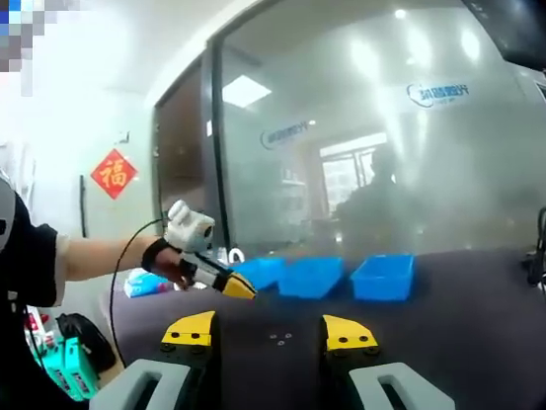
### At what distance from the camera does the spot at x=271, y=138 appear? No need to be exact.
It's about 35 in away.

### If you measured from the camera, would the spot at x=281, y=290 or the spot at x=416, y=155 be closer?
The spot at x=281, y=290 is the nearer one.

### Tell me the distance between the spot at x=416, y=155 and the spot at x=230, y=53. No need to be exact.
Straight line: 46 in.

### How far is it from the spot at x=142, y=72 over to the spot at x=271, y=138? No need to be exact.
Roughly 68 in.

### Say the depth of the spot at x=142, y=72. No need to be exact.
The spot at x=142, y=72 sits about 57 in away.

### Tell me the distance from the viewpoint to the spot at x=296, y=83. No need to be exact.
31 in or so.

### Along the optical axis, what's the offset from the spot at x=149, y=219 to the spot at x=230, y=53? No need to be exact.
Roughly -23 in.

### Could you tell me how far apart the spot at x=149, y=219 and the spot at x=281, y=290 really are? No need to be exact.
The distance is about 64 in.

